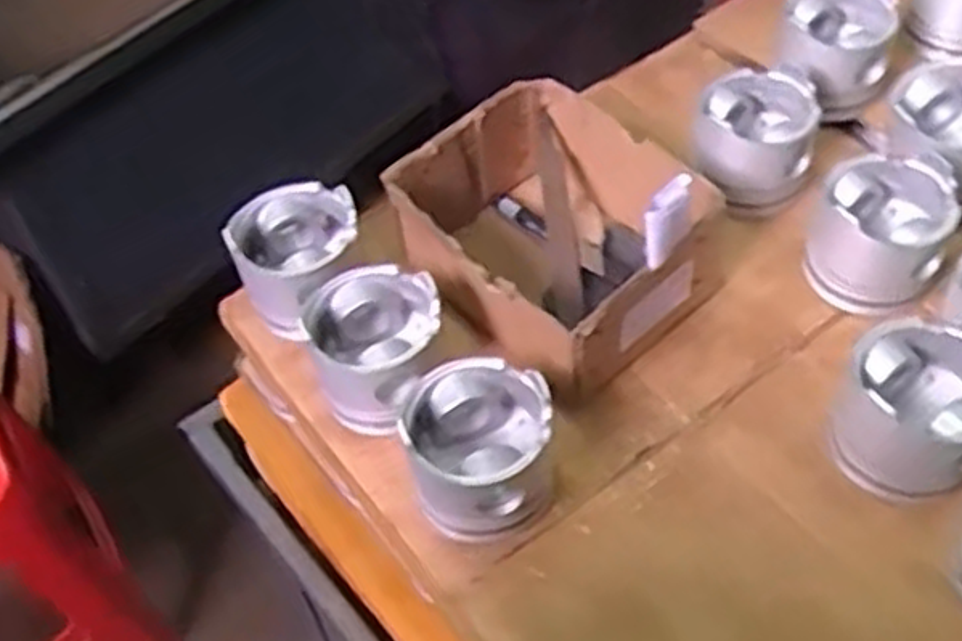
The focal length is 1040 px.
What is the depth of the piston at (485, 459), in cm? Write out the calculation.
Edges: (476, 356), (476, 540)
Actual span ≈ 11.7 cm
Span in pixels = 540 − 356 = 184 px
Distance = focal length × actual span / span in pixels = 1040 × 11.7 / 184 = 66.1 cm
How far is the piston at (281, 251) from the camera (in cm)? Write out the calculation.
Edges: (293, 183), (293, 341)
Actual span ≈ 11.9 cm
Span in pixels = 341 − 183 = 158 px
Distance = focal length × actual span / span in pixels = 1040 × 11.9 / 158 = 78.3 cm
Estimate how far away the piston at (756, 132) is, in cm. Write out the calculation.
Edges: (755, 69), (755, 214)
Actual span ≈ 11.6 cm
Span in pixels = 214 − 69 = 145 px
Distance = focal length × actual span / span in pixels = 1040 × 11.6 / 145 = 83.2 cm
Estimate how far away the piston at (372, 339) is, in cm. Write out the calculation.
Edges: (372, 265), (372, 434)
Actual span ≈ 11.8 cm
Span in pixels = 434 − 265 = 169 px
Distance = focal length × actual span / span in pixels = 1040 × 11.8 / 169 = 72.6 cm
